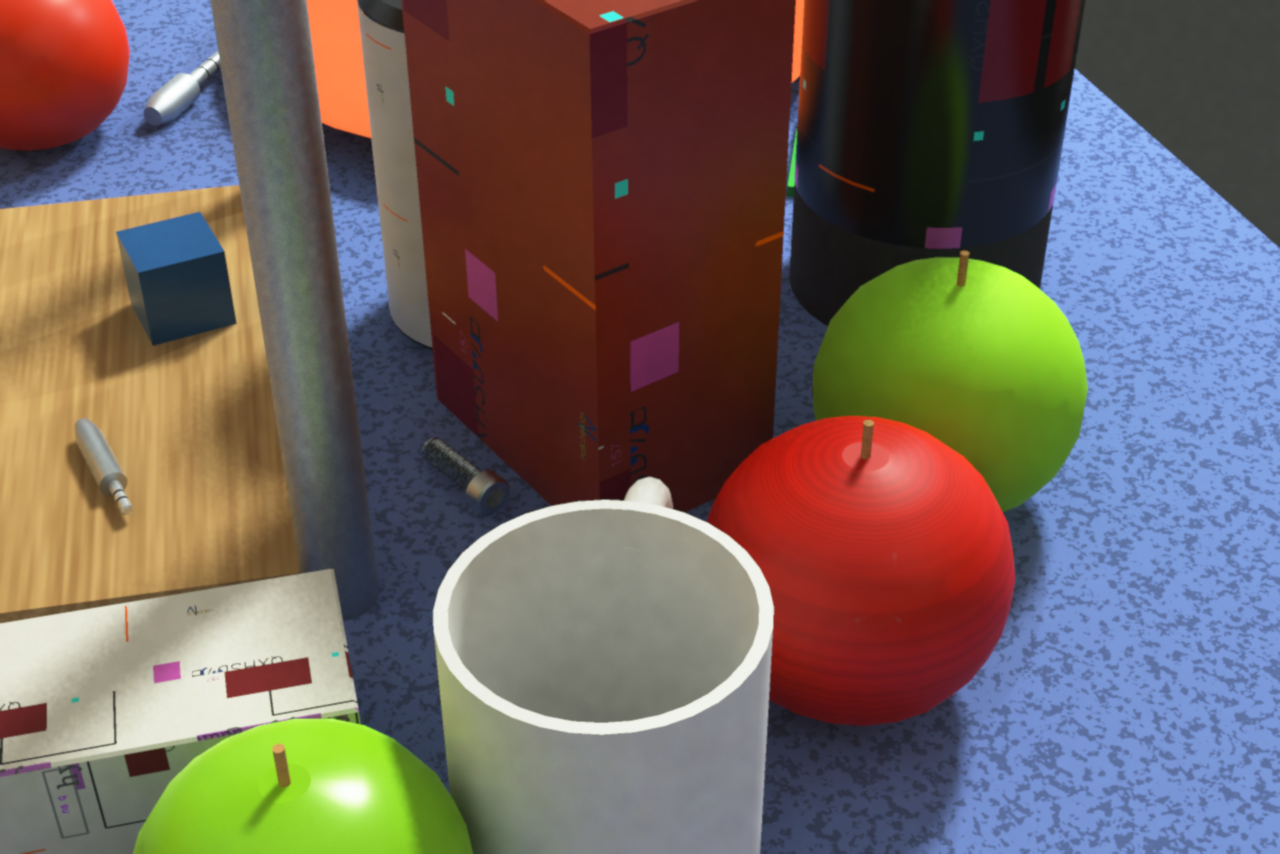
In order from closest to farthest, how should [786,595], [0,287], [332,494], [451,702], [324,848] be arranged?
[324,848], [451,702], [786,595], [332,494], [0,287]

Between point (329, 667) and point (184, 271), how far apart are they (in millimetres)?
197

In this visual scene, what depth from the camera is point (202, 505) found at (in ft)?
1.72

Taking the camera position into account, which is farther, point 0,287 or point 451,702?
point 0,287

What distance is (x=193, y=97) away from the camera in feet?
2.42

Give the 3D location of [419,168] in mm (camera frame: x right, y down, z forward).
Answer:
(-65, -76, 528)

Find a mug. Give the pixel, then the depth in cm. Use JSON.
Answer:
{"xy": [606, 655], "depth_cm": 44.0}

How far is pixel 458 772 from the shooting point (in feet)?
1.28

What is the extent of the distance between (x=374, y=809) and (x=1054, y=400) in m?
0.23

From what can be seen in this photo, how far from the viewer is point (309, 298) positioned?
43.6cm

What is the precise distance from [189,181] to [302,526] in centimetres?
26.0

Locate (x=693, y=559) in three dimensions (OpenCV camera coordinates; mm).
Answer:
(12, 30, 412)

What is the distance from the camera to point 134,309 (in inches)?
23.76

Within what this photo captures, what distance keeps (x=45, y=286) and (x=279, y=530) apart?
16.3cm

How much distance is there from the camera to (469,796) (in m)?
0.39

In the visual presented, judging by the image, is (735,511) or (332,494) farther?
(332,494)

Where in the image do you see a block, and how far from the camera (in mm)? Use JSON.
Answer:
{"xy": [177, 278], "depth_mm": 578}

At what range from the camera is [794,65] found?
732 millimetres

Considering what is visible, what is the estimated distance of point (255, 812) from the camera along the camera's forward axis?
0.36m
